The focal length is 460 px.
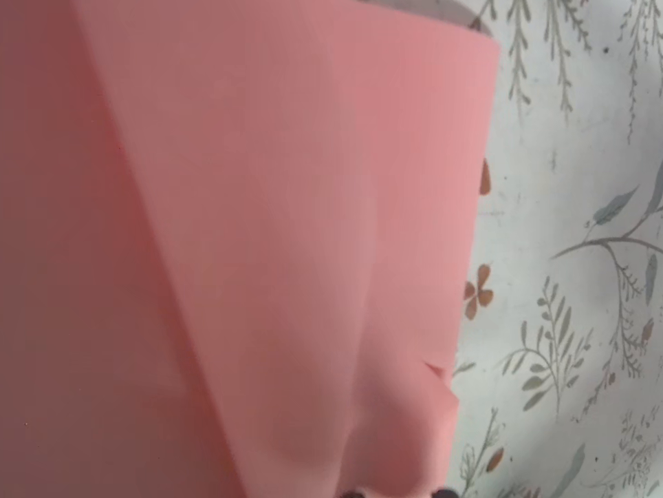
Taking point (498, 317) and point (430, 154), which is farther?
point (498, 317)

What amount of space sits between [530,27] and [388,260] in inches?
2.21

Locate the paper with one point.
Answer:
(142,203)

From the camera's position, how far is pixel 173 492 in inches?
2.79

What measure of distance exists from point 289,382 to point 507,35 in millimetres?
74

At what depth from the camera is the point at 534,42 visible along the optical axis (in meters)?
0.09

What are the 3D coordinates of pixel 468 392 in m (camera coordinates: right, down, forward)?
(0.035, 0.034, 0.112)

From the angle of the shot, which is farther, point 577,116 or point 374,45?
point 577,116

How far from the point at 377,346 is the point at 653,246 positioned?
138 mm

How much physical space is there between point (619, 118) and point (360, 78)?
9.4cm

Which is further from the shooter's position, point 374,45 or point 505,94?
point 505,94

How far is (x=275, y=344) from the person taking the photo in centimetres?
7.3

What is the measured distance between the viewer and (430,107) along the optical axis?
79mm

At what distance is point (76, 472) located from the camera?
63 mm

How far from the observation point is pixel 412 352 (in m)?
0.09

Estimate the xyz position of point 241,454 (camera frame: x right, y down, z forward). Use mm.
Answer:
(-13, 30, 75)

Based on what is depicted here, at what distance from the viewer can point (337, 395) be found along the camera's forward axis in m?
0.08

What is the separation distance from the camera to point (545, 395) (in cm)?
13.7
